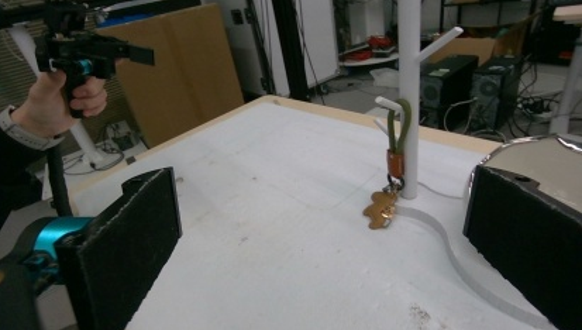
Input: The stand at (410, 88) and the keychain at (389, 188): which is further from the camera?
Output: The keychain.
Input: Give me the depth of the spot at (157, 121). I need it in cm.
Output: 199.7 centimeters.
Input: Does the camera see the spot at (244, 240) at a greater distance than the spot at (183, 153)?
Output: No.
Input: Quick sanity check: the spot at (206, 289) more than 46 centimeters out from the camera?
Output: No.
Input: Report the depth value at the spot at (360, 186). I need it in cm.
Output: 45.5 centimeters.
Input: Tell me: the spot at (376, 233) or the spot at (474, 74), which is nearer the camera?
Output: The spot at (376, 233).
